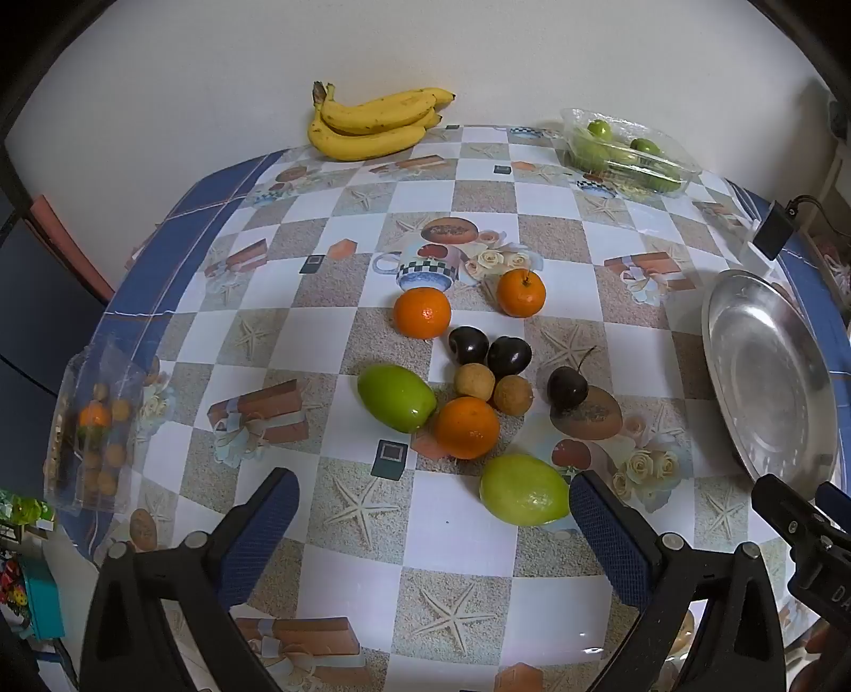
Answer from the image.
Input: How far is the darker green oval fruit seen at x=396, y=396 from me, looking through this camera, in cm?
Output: It's about 19.0 centimeters away.
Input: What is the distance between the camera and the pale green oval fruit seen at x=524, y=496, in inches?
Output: About 6.1 inches.
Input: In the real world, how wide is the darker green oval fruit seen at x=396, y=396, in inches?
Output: Around 1.4 inches across.
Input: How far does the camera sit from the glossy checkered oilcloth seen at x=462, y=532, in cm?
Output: Depth: 17.9 centimeters.
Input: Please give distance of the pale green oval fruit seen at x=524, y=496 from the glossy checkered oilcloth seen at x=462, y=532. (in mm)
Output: Approximately 49 millimeters.
